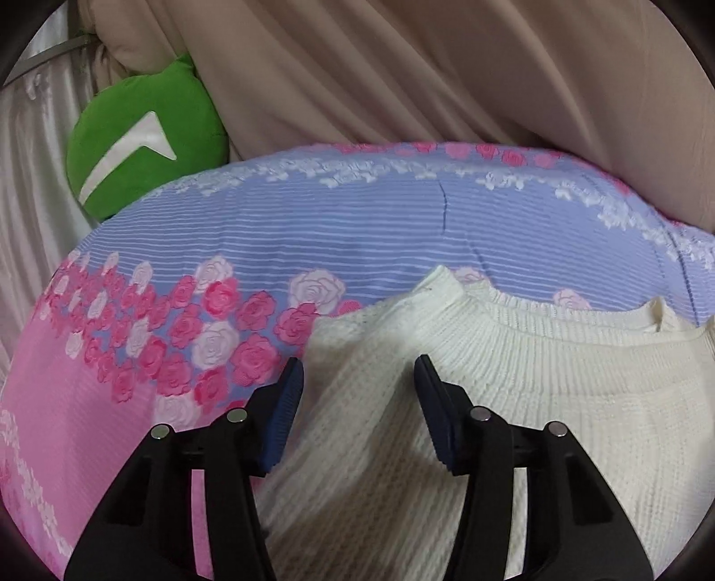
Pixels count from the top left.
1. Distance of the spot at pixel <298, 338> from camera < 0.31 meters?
yes
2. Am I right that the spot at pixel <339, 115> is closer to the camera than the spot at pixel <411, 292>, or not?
no
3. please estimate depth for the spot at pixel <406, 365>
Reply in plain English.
Roughly 0.104 meters from the viewpoint.
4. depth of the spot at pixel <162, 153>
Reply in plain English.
About 0.312 meters from the camera.
